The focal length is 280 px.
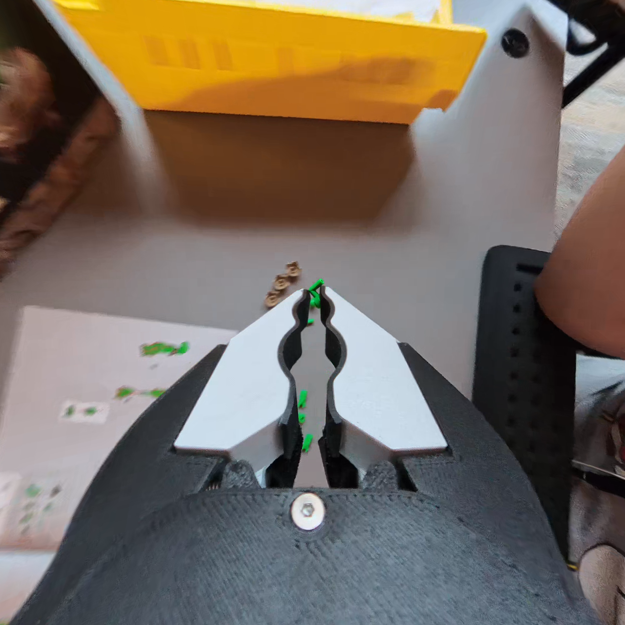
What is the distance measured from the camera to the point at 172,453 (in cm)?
6.4

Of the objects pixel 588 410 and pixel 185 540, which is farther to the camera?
pixel 588 410

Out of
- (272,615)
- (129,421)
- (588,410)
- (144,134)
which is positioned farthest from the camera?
(588,410)

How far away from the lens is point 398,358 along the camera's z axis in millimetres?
89

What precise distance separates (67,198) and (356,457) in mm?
317

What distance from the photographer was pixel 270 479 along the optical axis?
9.70 inches

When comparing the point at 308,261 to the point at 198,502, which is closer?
the point at 198,502

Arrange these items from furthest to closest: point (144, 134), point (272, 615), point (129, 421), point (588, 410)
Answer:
point (588, 410) > point (144, 134) > point (129, 421) > point (272, 615)

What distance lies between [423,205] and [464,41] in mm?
120

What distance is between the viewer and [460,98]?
30.1 cm

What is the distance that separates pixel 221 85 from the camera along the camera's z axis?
235 millimetres

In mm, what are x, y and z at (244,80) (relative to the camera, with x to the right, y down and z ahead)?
(-54, -187, 230)

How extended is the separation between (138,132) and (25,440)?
0.279m

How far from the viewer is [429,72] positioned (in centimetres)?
22.3

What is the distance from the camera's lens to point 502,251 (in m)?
0.276

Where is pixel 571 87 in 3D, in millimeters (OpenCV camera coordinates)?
(347, -299, 372)

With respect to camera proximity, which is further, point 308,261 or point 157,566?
point 308,261

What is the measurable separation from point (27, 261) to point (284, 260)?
215 mm

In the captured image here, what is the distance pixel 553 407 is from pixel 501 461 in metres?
0.285

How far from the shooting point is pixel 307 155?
0.910ft

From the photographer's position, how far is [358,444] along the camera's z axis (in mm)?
67

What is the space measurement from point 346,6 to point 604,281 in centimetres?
27.9

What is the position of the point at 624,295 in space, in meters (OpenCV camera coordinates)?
(0.229, -0.012, 0.201)
